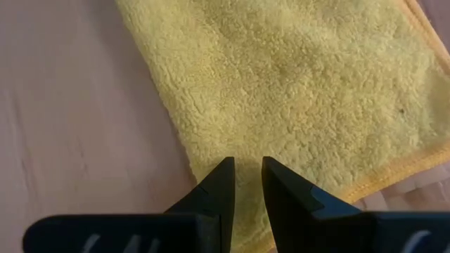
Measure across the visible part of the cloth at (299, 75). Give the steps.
Physical span ≈ 14.7 cm
Opposite edges: (178, 131), (425, 18)
Apparent span = √((425 - 178)² + (131 - 18)²) = 272 px
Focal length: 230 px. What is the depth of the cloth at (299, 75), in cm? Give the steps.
Distance from the camera = focal length · physical span / apparent span = 230 · 14.7 / 272 = 12.4 cm
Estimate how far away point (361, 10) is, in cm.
12.6
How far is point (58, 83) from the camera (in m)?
0.130
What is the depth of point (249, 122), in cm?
11.9
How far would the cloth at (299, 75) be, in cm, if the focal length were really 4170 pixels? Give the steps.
Distance from the camera = focal length · physical span / apparent span = 4170 · 14.7 / 272 = 225.4 cm
